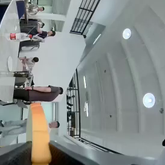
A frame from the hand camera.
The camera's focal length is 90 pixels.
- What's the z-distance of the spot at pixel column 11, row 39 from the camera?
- 606 millimeters
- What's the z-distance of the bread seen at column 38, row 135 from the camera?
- 87 millimeters
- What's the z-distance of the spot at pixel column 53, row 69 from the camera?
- 3928 millimeters
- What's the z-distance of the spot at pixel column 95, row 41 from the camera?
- 6101 millimeters
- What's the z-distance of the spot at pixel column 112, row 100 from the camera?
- 5318 millimeters
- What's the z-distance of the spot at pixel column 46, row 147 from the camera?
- 81 millimeters
